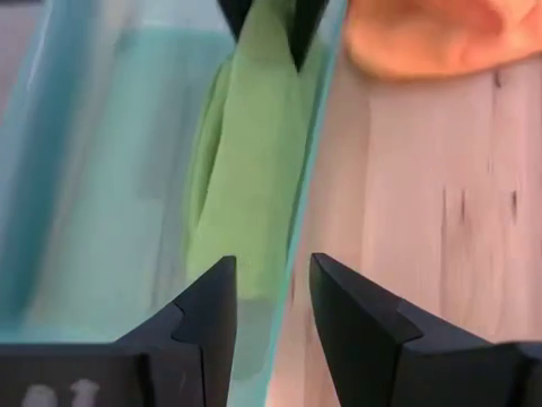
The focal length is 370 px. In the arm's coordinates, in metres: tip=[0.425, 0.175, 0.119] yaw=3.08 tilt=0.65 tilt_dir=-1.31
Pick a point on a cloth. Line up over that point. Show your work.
Cloth: pixel (416, 39)
Where the gripper would land: (300, 288)
Error right in the image ≈ 0.081 m
Error up in the image ≈ 0.151 m
Image right, in the arm's axes = (cos(yaw), sin(yaw)) = (cos(3.08), sin(3.08)) = (-0.998, 0.062)
Image up, in the arm's axes = (-sin(yaw), cos(yaw)) = (-0.062, -0.998)
Move = error right * image right + error up * image up = 0.081 * (-0.998, 0.062) + 0.151 * (-0.062, -0.998) = (-0.090, -0.146) m
New position = tip + move = (0.425, 0.175) + (-0.090, -0.146) = (0.335, 0.029) m
Length of the move = sqrt((-0.090)^2 + (-0.146)^2) = 0.172 m
Already lined up (within 0.02 m)? 0.172 >= 0.02, so no
